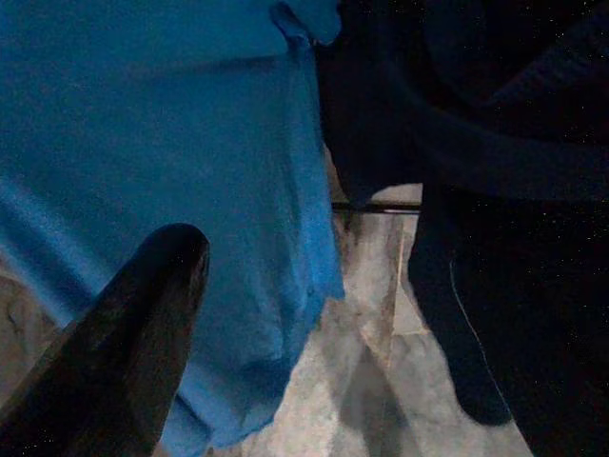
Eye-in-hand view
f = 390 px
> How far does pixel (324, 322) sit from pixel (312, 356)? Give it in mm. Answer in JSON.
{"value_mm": 68}
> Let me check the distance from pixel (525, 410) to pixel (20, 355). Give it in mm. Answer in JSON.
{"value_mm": 845}
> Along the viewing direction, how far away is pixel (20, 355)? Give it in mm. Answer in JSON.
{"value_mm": 680}
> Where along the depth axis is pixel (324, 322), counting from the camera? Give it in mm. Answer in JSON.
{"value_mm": 732}
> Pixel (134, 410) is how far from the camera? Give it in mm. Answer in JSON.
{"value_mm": 61}
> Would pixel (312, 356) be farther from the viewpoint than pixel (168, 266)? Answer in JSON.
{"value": true}
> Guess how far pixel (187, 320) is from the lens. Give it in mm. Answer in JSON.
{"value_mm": 86}
